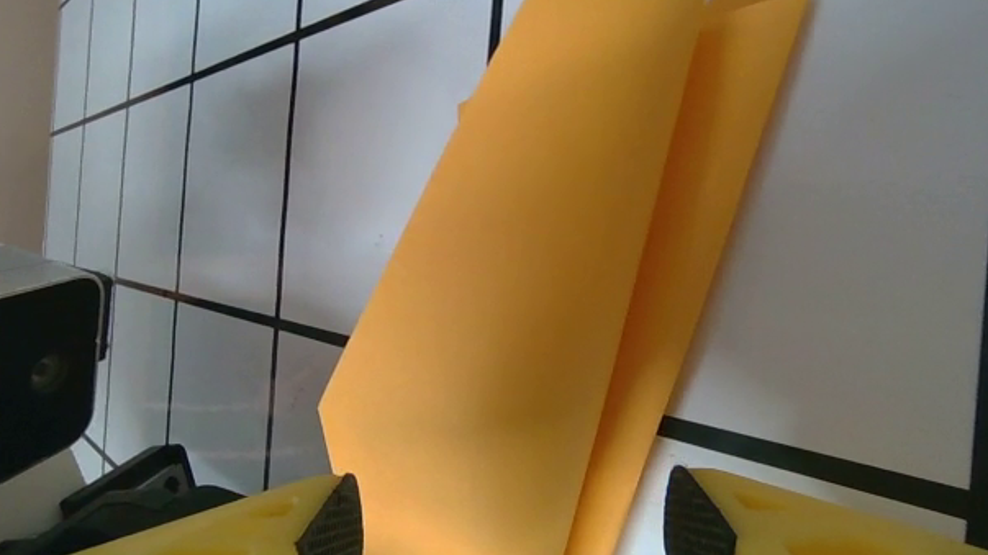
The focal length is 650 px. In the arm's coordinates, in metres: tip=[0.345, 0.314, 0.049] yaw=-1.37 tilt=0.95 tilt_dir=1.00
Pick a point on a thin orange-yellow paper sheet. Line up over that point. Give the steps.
Thin orange-yellow paper sheet: pixel (494, 400)
Where the gripper would land: (644, 474)
Error right in the image: about -0.013 m
Error up in the image: about 0.014 m
Image right, in the arm's axes = (cos(yaw), sin(yaw)) = (cos(-1.37), sin(-1.37)) = (0.199, -0.980)
Image up, in the arm's axes = (-sin(yaw), cos(yaw)) = (0.980, 0.199)
Move = error right * image right + error up * image up = -0.013 * (0.199, -0.980) + 0.014 * (0.980, 0.199) = (0.011, 0.016) m
New position = tip + move = (0.345, 0.314) + (0.011, 0.016) = (0.356, 0.330) m
Length of the move = sqrt(0.011^2 + 0.016^2) = 0.019 m
Lined up before moving (within 0.02 m)? 0.019 < 0.02, so yes
